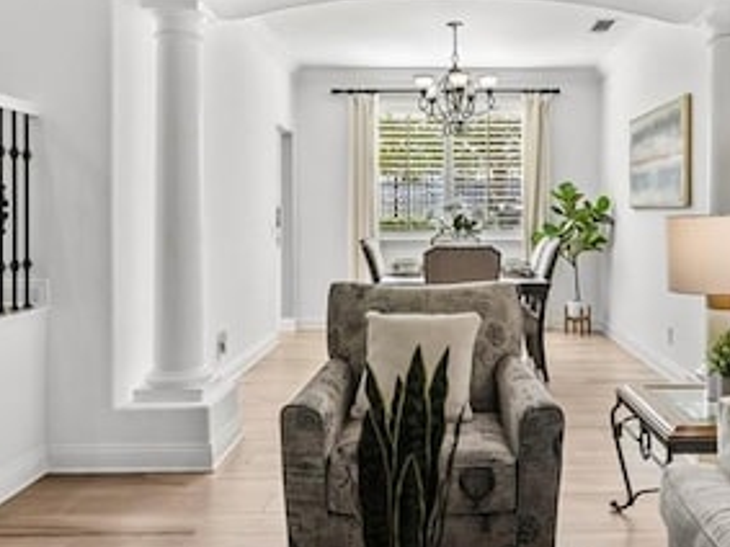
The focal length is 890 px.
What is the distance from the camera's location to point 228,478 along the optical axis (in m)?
4.14

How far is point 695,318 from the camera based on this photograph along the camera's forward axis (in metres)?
5.42

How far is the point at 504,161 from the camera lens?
8.95 meters

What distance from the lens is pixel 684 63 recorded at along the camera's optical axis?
5.61 meters

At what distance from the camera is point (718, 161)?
4.08 m

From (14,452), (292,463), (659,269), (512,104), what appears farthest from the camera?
(512,104)

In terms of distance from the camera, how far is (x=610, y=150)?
8269mm

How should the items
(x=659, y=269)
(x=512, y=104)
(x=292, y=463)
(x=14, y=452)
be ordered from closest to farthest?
(x=292, y=463)
(x=14, y=452)
(x=659, y=269)
(x=512, y=104)

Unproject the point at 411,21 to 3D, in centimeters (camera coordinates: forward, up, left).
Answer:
(671, 193, -36)

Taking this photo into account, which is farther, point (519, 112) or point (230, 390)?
point (519, 112)

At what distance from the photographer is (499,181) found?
8972 mm

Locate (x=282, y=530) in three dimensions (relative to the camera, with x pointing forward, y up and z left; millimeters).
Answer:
(3466, -953, 297)

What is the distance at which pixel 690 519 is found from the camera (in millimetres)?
2151

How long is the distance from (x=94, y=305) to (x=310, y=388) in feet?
5.48

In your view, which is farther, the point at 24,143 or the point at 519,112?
the point at 519,112

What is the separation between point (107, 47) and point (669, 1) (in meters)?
2.66

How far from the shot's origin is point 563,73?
8.69m

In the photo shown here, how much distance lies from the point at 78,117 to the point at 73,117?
22 millimetres

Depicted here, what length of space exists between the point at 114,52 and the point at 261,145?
3.34 meters

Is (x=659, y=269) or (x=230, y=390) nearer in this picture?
(x=230, y=390)

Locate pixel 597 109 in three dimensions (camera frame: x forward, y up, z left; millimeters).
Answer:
(8684, 1650, -2339)

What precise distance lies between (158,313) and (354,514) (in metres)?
1.94

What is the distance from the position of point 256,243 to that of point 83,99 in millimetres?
3264
